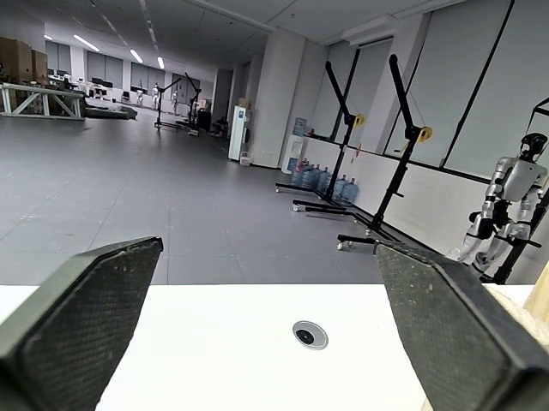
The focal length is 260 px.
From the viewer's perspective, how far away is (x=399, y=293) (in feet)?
0.26

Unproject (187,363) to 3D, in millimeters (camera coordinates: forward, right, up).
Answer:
(329, -109, -175)

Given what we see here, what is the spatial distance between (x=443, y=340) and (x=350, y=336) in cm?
41.7

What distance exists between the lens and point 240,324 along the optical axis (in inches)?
16.09

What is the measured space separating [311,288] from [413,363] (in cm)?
47.7

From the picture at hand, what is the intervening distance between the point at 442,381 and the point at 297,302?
441 mm

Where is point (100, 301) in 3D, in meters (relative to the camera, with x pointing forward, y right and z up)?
(0.064, -0.042, -0.019)

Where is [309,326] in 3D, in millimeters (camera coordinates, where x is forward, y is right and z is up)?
(436, 58, -172)

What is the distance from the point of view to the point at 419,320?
70 millimetres

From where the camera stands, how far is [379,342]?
0.44 m

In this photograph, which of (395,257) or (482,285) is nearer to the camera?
(482,285)

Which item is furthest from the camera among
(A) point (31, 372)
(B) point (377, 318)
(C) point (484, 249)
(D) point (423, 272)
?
(C) point (484, 249)

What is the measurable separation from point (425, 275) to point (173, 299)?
424 mm

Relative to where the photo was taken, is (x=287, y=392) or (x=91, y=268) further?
(x=287, y=392)

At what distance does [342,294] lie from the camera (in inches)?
21.34

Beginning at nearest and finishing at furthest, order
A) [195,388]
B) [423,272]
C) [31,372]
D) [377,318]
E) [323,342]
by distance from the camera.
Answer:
[31,372], [423,272], [195,388], [323,342], [377,318]

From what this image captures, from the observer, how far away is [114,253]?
0.07m

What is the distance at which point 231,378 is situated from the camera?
1.064 feet

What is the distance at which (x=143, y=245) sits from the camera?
0.09 meters

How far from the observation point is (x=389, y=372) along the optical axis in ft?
1.27

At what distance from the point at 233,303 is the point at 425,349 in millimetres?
408

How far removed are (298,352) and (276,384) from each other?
64 millimetres

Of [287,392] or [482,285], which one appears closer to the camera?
[482,285]
